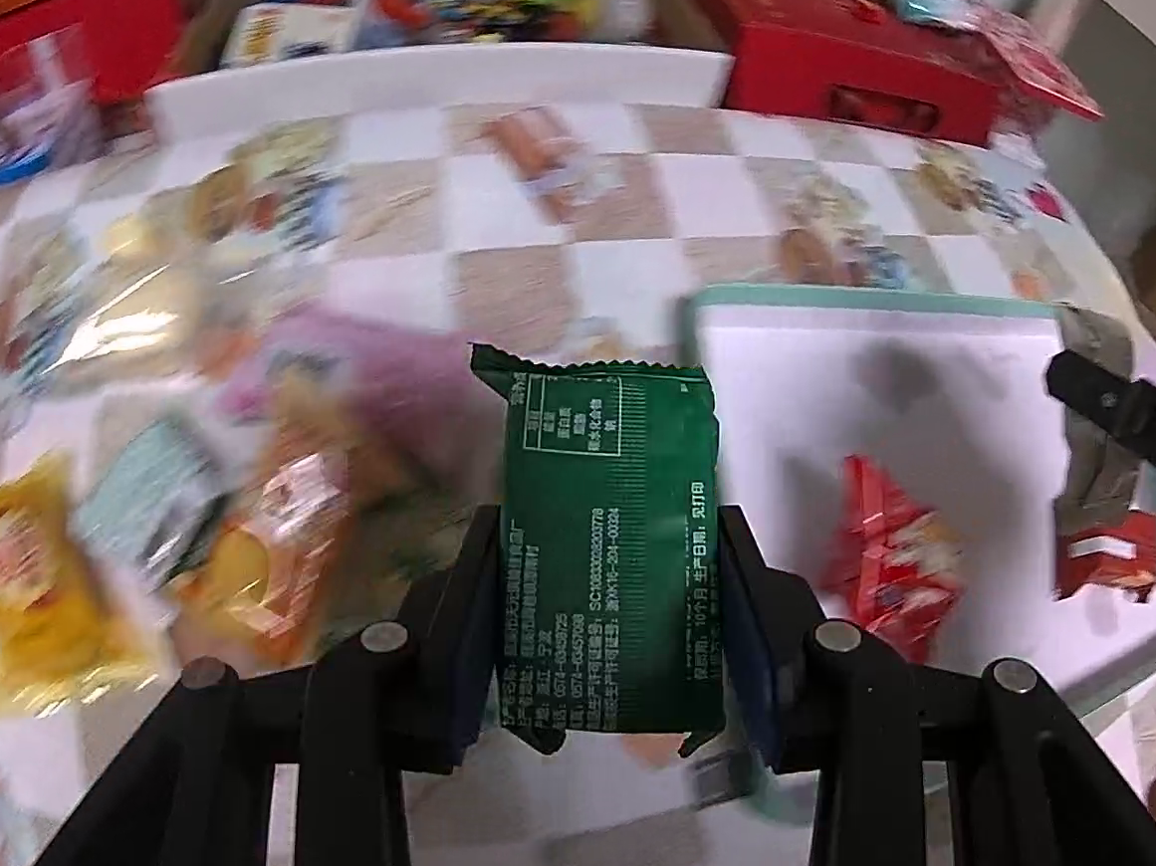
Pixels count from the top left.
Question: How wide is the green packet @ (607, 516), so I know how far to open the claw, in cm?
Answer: 3.8 centimetres

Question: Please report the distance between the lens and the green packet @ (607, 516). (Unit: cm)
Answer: 10.6 centimetres

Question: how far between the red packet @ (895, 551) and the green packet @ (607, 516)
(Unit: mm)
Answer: 143 millimetres

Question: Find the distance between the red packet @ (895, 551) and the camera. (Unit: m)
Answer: 0.195 metres

